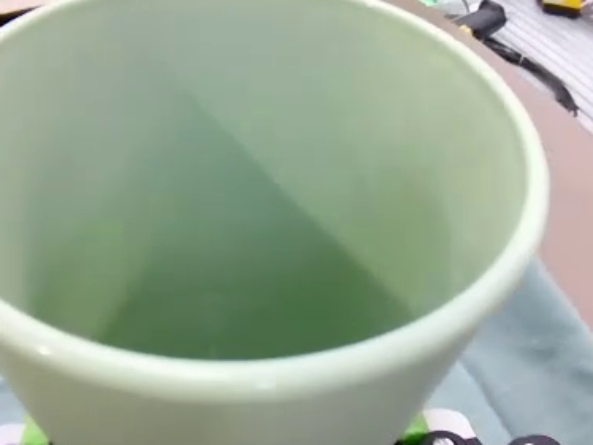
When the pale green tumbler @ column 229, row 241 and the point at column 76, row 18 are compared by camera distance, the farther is the pale green tumbler @ column 229, row 241.
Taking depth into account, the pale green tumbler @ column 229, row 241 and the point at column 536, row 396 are 16.1 cm apart.
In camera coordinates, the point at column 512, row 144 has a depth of 7.7 cm.
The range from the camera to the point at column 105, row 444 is 6.4 cm.
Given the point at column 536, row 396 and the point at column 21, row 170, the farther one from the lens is the point at column 536, row 396.
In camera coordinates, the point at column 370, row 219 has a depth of 11.6 cm.
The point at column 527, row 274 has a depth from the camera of 24.9 cm.
